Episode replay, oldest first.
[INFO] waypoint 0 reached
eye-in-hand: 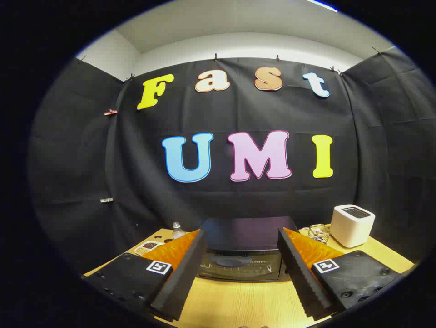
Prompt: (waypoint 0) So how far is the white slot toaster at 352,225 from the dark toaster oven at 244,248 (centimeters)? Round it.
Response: Roughly 43 centimeters

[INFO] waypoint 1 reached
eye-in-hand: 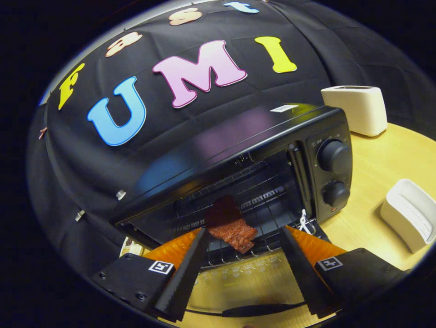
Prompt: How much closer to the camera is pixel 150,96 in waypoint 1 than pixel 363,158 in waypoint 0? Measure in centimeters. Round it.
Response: 15 centimeters

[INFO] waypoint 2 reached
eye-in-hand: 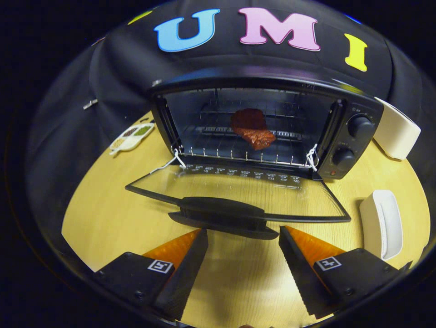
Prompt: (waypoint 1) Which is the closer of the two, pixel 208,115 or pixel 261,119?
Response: Pixel 261,119

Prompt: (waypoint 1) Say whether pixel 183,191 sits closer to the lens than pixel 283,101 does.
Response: Yep

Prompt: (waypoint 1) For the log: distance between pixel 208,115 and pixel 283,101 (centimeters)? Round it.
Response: Roughly 35 centimeters

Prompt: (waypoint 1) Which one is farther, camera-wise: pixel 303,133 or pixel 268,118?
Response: Pixel 268,118

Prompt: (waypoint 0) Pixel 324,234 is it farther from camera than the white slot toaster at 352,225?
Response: Yep

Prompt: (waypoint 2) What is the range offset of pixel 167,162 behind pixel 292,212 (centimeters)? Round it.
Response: Roughly 12 centimeters

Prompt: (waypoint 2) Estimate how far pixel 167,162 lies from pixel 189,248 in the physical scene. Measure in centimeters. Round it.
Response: Roughly 24 centimeters

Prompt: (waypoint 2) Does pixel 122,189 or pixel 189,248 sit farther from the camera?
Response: Pixel 122,189

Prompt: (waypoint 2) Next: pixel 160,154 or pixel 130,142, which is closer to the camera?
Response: Pixel 160,154

